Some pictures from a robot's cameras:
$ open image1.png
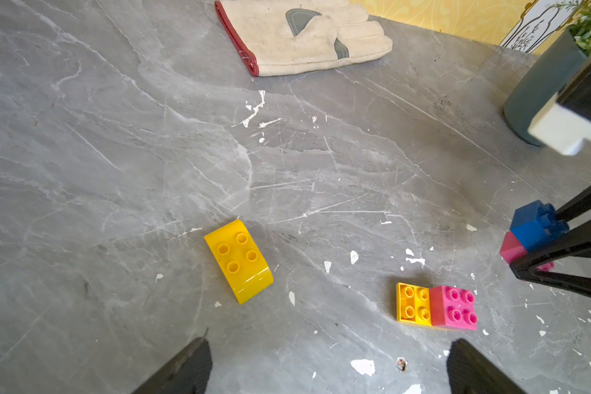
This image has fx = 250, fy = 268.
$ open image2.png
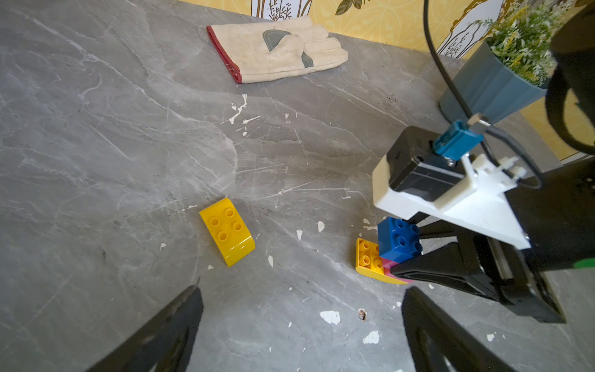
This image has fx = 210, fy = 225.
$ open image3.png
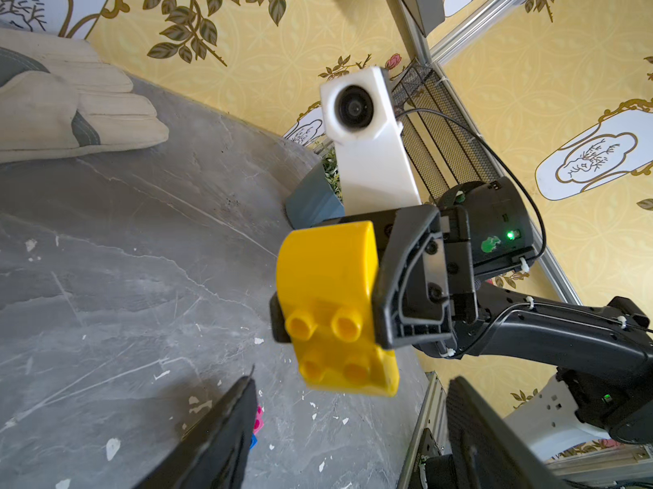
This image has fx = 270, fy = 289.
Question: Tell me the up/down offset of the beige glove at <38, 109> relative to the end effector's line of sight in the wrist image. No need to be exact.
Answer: Up: 3 inches.

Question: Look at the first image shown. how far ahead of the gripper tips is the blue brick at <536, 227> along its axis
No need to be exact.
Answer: 4 inches.

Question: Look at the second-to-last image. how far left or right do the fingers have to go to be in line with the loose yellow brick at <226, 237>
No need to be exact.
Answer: Left: 3 inches.

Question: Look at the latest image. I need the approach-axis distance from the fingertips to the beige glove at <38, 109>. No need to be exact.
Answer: 9 inches.

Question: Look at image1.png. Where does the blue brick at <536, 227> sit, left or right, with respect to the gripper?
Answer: Right.

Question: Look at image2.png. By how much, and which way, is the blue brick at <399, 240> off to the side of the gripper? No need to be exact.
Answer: Right: 4 inches.

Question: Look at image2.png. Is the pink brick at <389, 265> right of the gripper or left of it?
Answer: Right.

